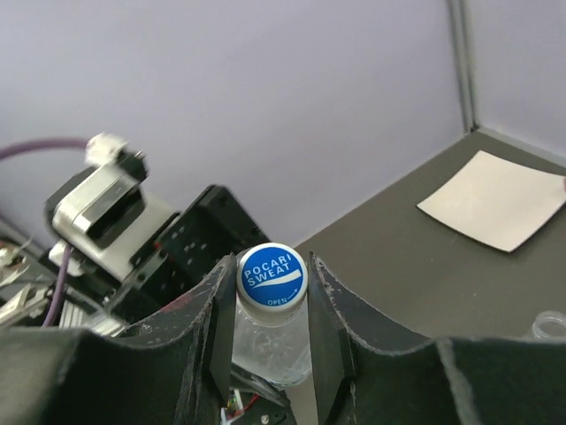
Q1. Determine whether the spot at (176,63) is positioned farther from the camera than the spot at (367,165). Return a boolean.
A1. False

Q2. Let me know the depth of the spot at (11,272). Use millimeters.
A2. 687

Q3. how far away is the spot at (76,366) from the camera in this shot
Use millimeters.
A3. 32

